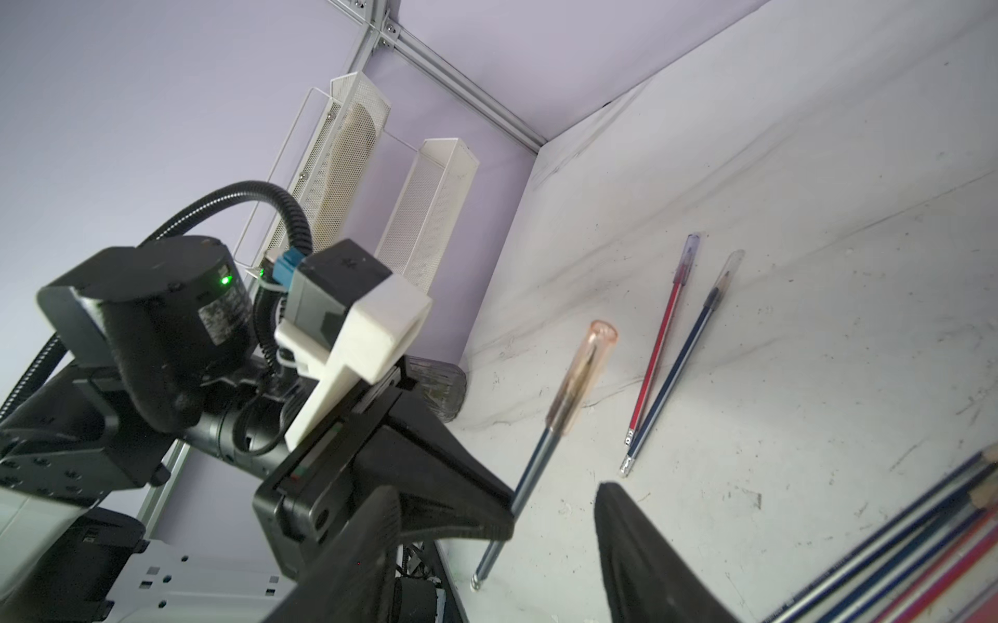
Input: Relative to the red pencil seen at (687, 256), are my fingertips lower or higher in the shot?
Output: lower
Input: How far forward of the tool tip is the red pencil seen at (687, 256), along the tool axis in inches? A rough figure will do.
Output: 10
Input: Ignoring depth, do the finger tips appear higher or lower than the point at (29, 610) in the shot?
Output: higher
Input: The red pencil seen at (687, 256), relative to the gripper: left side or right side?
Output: right
